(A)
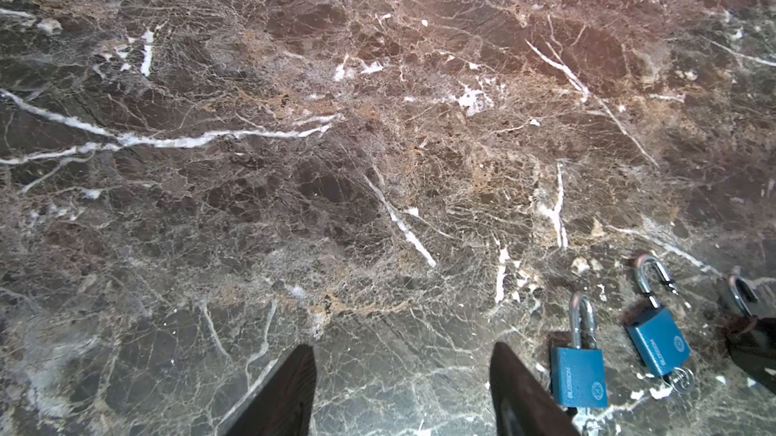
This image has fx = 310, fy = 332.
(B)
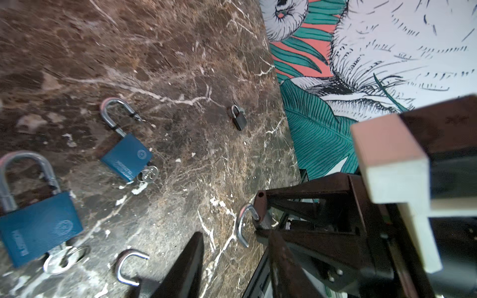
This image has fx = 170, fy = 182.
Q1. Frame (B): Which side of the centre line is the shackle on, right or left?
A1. Left

